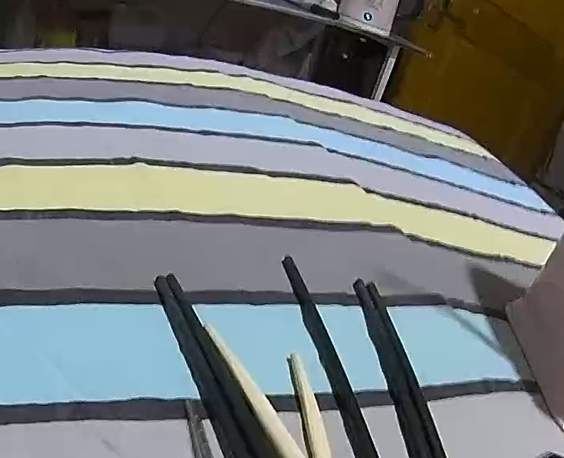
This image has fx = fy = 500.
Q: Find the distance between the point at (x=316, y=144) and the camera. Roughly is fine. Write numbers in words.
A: thirty-six centimetres
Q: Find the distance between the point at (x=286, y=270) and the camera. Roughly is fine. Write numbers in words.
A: twenty-two centimetres
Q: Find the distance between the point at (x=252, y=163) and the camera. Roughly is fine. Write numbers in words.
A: thirty centimetres
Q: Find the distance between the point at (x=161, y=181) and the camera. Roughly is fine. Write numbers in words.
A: twenty-five centimetres
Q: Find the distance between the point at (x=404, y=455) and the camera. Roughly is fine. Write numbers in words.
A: sixteen centimetres
